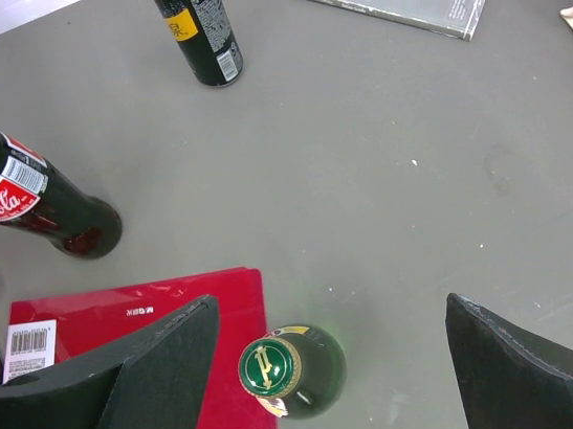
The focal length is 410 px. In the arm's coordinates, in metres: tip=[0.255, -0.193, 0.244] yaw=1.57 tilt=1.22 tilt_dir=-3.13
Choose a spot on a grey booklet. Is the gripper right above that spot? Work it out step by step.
Grey booklet: at (454, 18)
Where the gripper would land: (342, 353)
Error right in the image ≈ 0.128 m
Error up in the image ≈ 0.372 m
Image right, in the arm's axes = (cos(yaw), sin(yaw)) = (cos(1.57), sin(1.57)) = (0.001, 1.000)
Image up, in the arm's axes = (-sin(yaw), cos(yaw)) = (-1.000, 0.001)
Move = error right · image right + error up · image up = 0.128 · (0.001, 1.000) + 0.372 · (-1.000, 0.001) = (-0.372, 0.128) m
Goal = tip + move = (0.255, -0.193) + (-0.372, 0.128) = (-0.117, -0.065) m
Distance to move = √((-0.372)² + 0.128²) = 0.393 m
Lined up (within 0.02 m)? 0.393 ≥ 0.02, so no
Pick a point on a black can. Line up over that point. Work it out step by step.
Black can: at (198, 23)
Where the gripper would land: (342, 353)
Error right in the image ≈ -0.128 m
Error up in the image ≈ 0.290 m
Image right, in the arm's axes = (cos(yaw), sin(yaw)) = (cos(1.57), sin(1.57)) = (0.001, 1.000)
Image up, in the arm's axes = (-sin(yaw), cos(yaw)) = (-1.000, 0.001)
Move = error right · image right + error up · image up = -0.128 · (0.001, 1.000) + 0.290 · (-1.000, 0.001) = (-0.290, -0.128) m
Goal = tip + move = (0.255, -0.193) + (-0.290, -0.128) = (-0.035, -0.321) m
Distance to move = √((-0.290)² + (-0.128)²) = 0.317 m
Lined up to begin with (within 0.02 m)? 0.317 ≥ 0.02, so no
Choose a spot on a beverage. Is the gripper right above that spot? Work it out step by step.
Beverage: at (32, 199)
Where the gripper would land: (342, 353)
Error right in the image ≈ -0.223 m
Error up in the image ≈ 0.103 m
Image right, in the arm's axes = (cos(yaw), sin(yaw)) = (cos(1.57), sin(1.57)) = (0.001, 1.000)
Image up, in the arm's axes = (-sin(yaw), cos(yaw)) = (-1.000, 0.001)
Move = error right · image right + error up · image up = -0.223 · (0.001, 1.000) + 0.103 · (-1.000, 0.001) = (-0.103, -0.223) m
Goal = tip + move = (0.255, -0.193) + (-0.103, -0.223) = (0.152, -0.416) m
Distance to move = √((-0.103)² + (-0.223)²) = 0.246 m
Lined up (within 0.02 m)? 0.246 ≥ 0.02, so no
